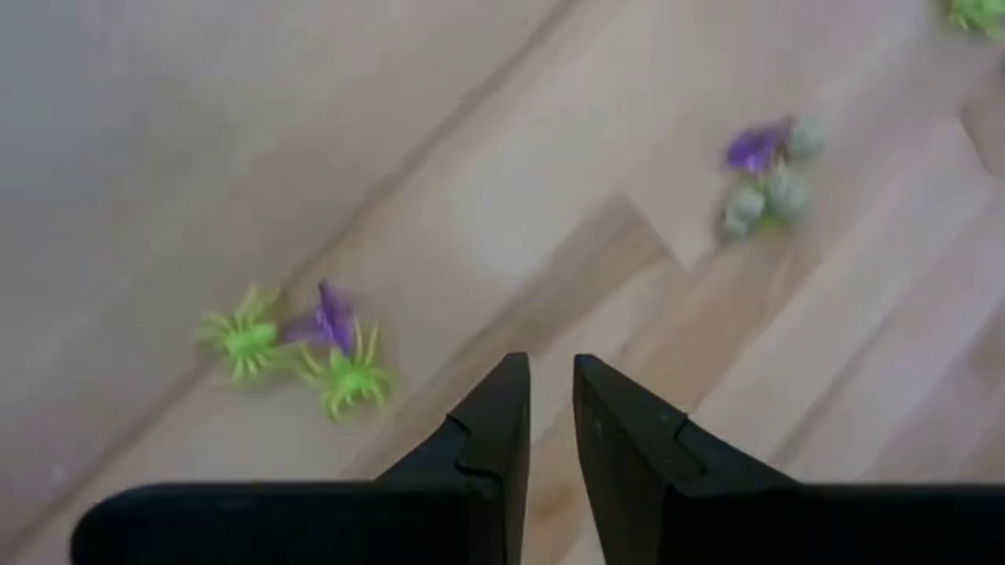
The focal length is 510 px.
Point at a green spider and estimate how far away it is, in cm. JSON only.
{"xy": [242, 336], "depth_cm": 15.6}
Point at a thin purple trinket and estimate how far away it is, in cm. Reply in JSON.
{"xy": [322, 328], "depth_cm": 16.2}
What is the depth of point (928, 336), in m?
0.23
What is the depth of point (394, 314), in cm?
16.8
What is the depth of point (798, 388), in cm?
21.2
